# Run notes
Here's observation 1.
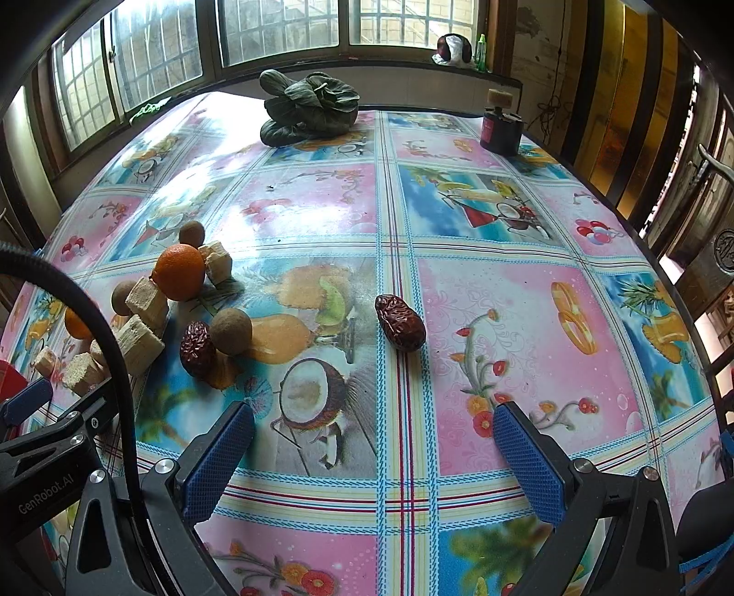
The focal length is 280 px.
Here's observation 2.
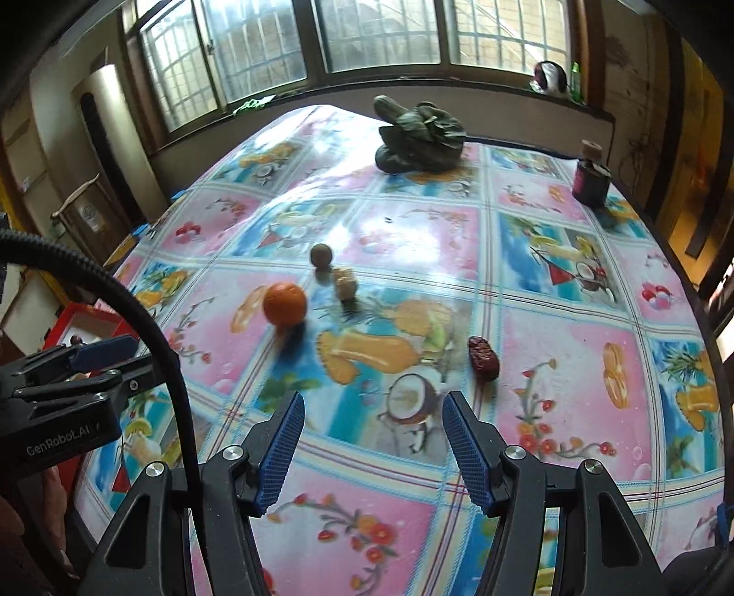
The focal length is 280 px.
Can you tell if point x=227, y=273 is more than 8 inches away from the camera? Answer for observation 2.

Yes.

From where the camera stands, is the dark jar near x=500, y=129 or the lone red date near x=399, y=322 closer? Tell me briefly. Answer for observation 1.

The lone red date, I think.

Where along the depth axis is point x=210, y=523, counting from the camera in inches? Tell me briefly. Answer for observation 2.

I'd say 1.8 inches.

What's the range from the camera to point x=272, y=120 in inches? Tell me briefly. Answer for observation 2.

Around 42.7 inches.

